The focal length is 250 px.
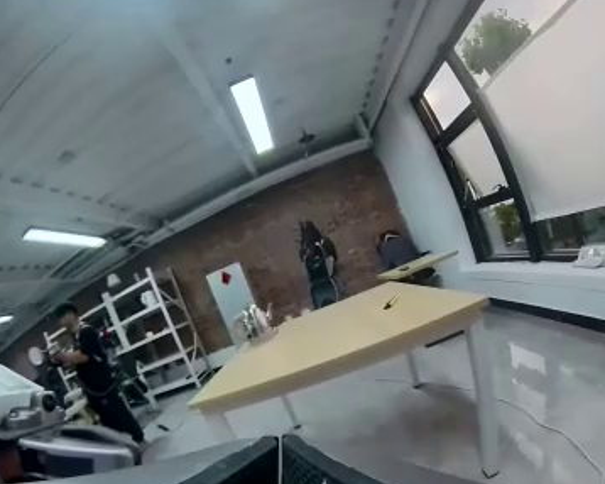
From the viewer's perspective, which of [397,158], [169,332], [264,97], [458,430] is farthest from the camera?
[397,158]

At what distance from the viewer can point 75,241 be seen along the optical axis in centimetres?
226.9

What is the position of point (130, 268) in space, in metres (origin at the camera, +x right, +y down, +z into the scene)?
(-2.771, 0.301, 3.637)

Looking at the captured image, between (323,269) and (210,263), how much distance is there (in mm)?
1921

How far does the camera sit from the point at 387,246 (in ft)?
12.56

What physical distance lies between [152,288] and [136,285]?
9.50 inches

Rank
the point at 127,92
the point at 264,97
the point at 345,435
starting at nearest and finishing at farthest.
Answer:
the point at 345,435, the point at 127,92, the point at 264,97

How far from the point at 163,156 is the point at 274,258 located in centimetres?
210.2

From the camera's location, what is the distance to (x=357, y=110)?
12.360 feet

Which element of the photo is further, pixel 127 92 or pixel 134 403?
pixel 134 403

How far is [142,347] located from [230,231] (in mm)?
2281

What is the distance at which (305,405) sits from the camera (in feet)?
6.00

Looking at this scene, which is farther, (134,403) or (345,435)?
(134,403)

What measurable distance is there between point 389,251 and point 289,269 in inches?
59.98

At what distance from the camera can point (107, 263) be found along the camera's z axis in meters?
3.36

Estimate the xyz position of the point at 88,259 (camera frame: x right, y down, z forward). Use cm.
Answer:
(-312.2, 8.5, 307.2)

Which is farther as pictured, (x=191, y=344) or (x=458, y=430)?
(x=191, y=344)

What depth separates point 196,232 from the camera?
12.668ft

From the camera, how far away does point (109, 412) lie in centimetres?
152.1

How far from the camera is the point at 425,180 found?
349.8 cm

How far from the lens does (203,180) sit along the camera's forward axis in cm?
342.5

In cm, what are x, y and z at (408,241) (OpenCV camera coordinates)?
(159.5, -5.5, 384.6)

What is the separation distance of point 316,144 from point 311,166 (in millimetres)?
398
